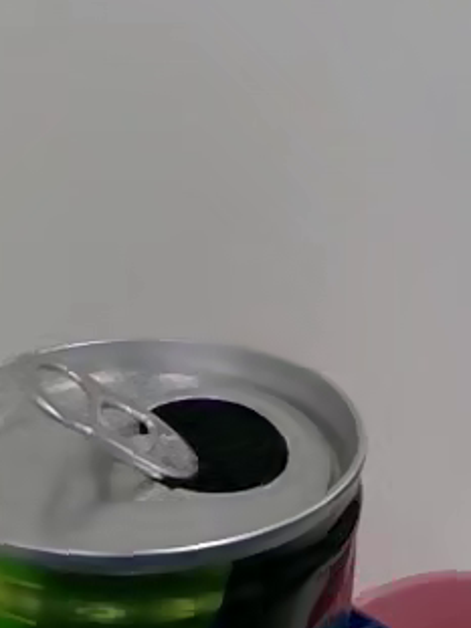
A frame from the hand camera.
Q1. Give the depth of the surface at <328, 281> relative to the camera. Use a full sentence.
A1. As far as I can tell, the surface at <328, 281> is 37.6cm from the camera.

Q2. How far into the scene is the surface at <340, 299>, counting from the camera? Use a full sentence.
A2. The picture puts the surface at <340, 299> at a depth of 38.4cm.

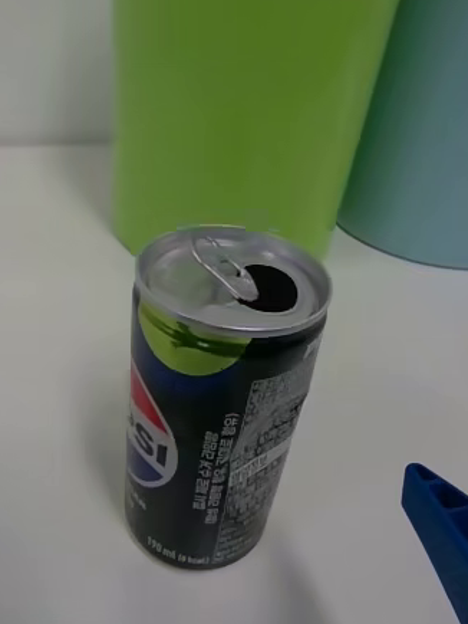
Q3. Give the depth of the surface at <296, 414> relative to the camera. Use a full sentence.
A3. As far as I can tell, the surface at <296, 414> is 16.7cm from the camera.

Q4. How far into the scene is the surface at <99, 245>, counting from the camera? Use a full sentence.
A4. The picture puts the surface at <99, 245> at a depth of 35.6cm.

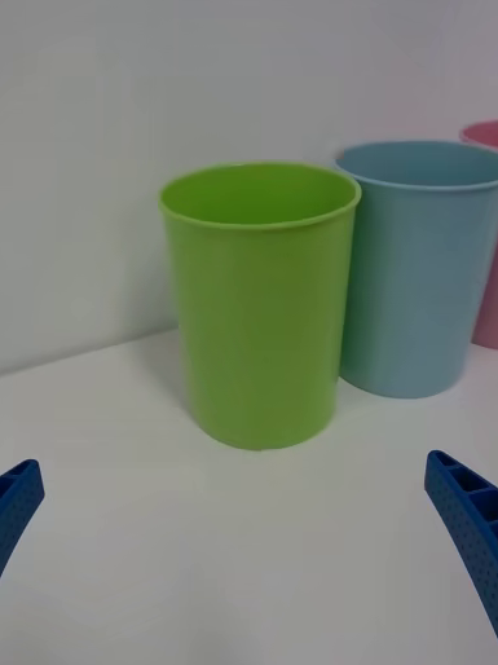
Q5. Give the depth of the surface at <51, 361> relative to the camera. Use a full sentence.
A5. As far as I can tell, the surface at <51, 361> is 59.9cm from the camera.

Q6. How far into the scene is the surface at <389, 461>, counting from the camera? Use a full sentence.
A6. The picture puts the surface at <389, 461> at a depth of 45.2cm.

